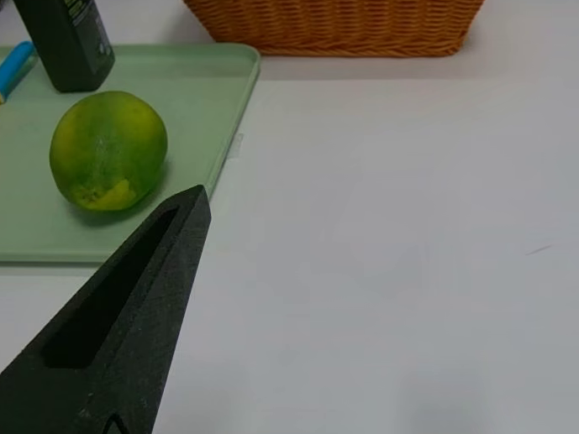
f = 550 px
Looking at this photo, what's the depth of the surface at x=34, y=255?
0.33 metres
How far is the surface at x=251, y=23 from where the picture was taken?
0.48 metres
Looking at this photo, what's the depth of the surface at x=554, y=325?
0.25 metres
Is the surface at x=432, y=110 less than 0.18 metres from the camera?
Nope
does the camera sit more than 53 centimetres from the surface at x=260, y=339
Nope
